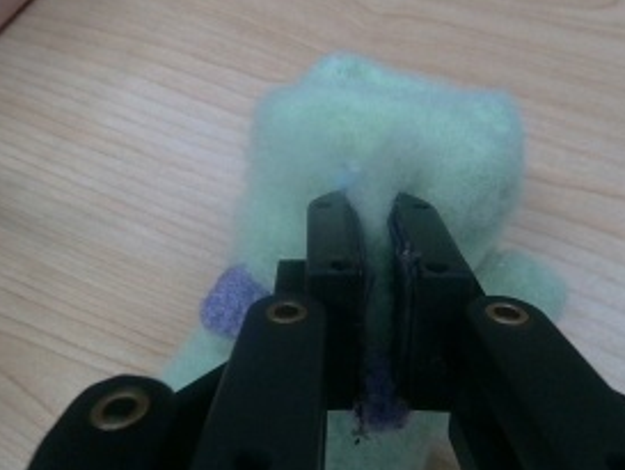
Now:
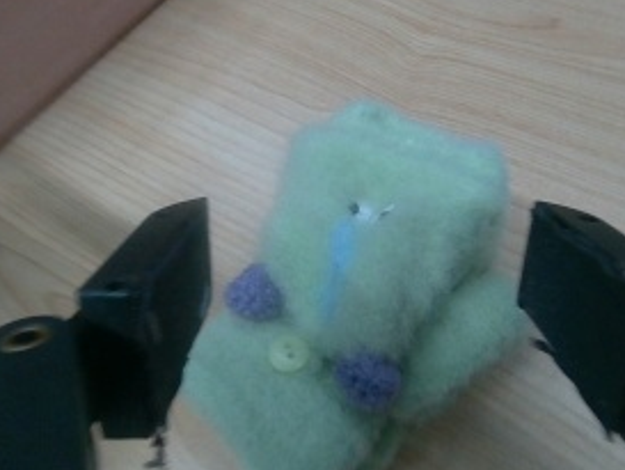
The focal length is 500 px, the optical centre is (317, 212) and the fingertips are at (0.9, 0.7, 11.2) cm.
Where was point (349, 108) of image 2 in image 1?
[320, 65]
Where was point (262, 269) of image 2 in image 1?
[242, 271]
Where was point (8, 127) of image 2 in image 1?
out of view
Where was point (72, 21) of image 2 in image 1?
out of view
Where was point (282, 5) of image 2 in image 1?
out of view
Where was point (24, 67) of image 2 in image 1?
out of view
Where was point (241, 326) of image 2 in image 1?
[223, 351]
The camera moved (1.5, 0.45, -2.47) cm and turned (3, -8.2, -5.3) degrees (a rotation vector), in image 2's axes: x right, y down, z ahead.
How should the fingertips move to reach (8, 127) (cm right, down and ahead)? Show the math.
In image 1: out of view, so can't triangulate
Estimated depth ≈ 23.7 cm
Right of the camera ≈ -14.8 cm
Down from the camera ≈ -4.1 cm
Offset = (right, down, depth) - fingertips = (-14.8, -4.1, 23.7) - (0.9, 0.7, 11.2) = (-15.7, -4.8, 12.5) cm
Between the fingers? no
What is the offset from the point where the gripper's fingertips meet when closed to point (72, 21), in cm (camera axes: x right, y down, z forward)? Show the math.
In image 1: out of view, so can't triangulate
Estimated depth ≈ 23.8 cm
Right of the camera ≈ -11.8 cm
Down from the camera ≈ -9.2 cm
Offset = (right, down, depth) - fingertips = (-11.8, -9.2, 23.8) - (0.9, 0.7, 11.2) = (-12.7, -9.9, 12.6) cm
Between the fingers? no
